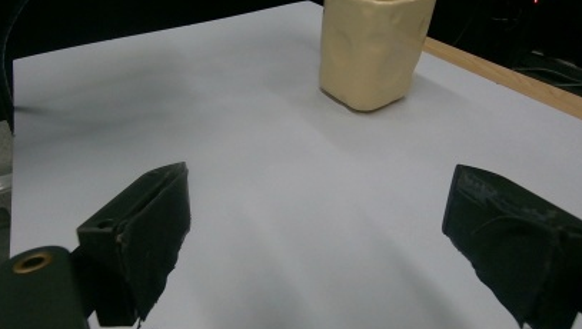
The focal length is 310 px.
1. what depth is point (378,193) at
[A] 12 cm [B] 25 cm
B
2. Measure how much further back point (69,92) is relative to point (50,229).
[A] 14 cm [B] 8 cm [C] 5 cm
A
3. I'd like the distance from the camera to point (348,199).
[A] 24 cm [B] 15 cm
A
